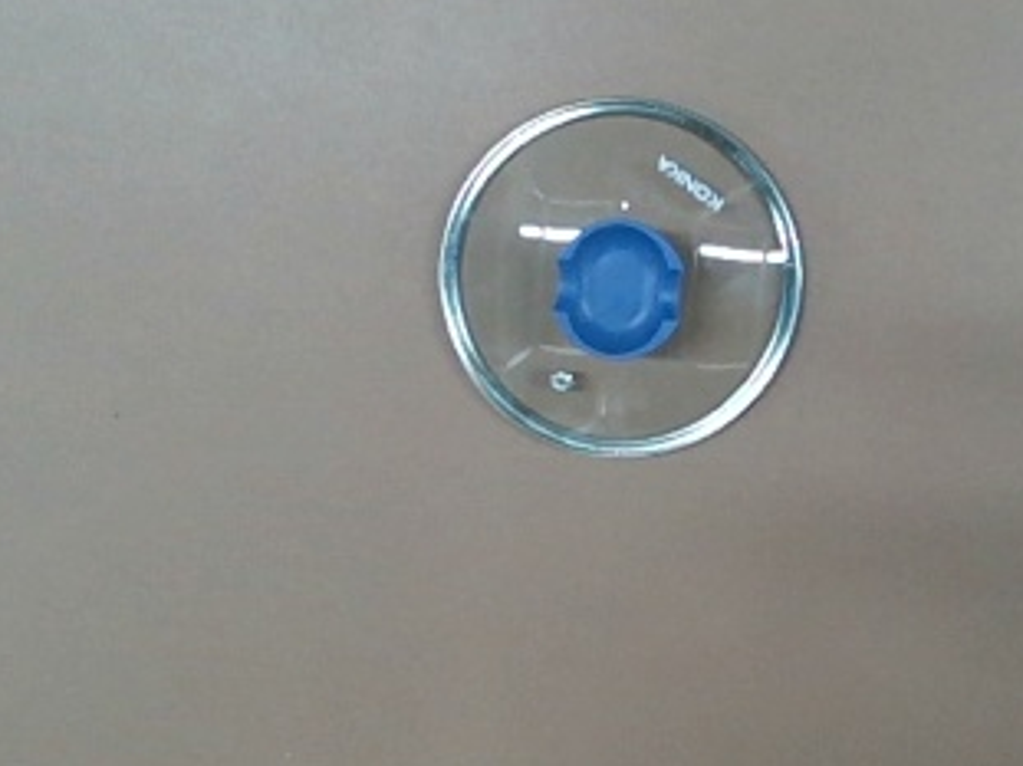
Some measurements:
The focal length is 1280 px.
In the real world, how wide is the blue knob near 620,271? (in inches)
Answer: 2.1 in
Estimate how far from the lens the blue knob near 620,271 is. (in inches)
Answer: 22.2 in
